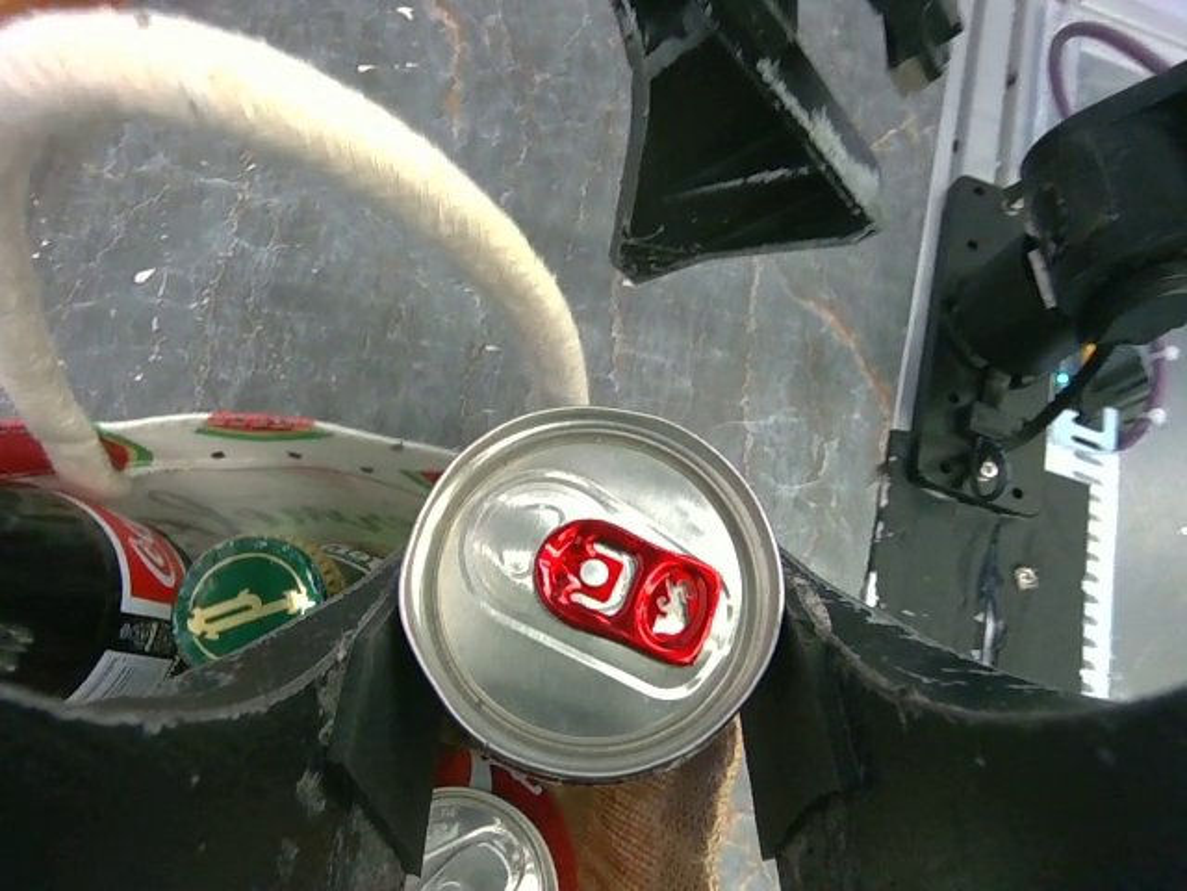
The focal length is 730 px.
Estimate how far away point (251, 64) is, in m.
0.076
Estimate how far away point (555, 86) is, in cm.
40.5
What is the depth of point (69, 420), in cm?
15.3
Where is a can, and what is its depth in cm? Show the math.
Location: (590, 576)
Endpoints: (458, 458), (723, 723)
Apparent size = sqrt((723 - 458)^2 + (723 - 458)^2) = 375 px
True size ≈ 5.1 cm
Depth = focal length * true size / apparent size = 730 * 5.1 / 375 = 9.9 cm
